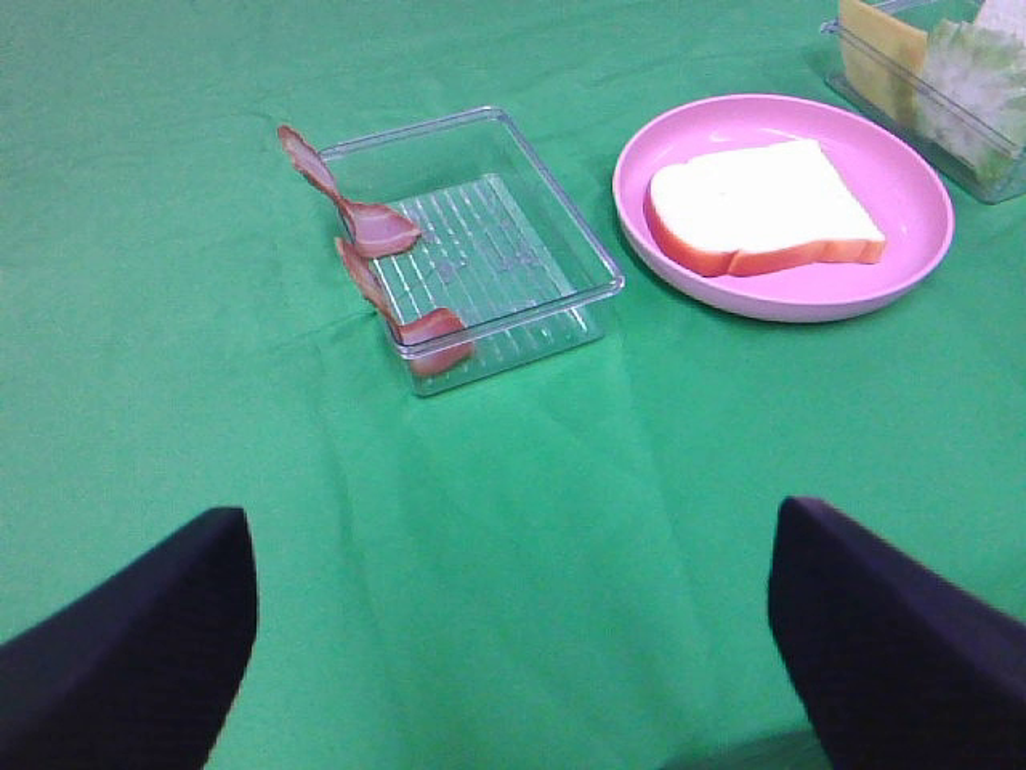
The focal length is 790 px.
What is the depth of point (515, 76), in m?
0.660
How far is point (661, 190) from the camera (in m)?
0.524
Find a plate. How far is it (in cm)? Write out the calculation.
Position in the image: (903, 193)
Edges: (617, 168), (946, 250)
Apparent span = √((946 - 617)² + (250 - 168)²) = 339 px
Actual span ≈ 20.7 cm
Depth = focal length · actual span / apparent span = 790 · 20.7 / 339 = 48.2 cm
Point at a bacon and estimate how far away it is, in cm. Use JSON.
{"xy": [382, 233], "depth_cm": 53.0}
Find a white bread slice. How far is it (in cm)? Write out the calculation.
Position in the image: (754, 209)
Edges: (647, 220), (856, 198)
Apparent span = √((856 - 647)² + (220 - 198)²) = 210 px
Actual span ≈ 13.1 cm
Depth = focal length · actual span / apparent span = 790 · 13.1 / 210 = 49.3 cm
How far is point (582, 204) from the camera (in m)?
0.552
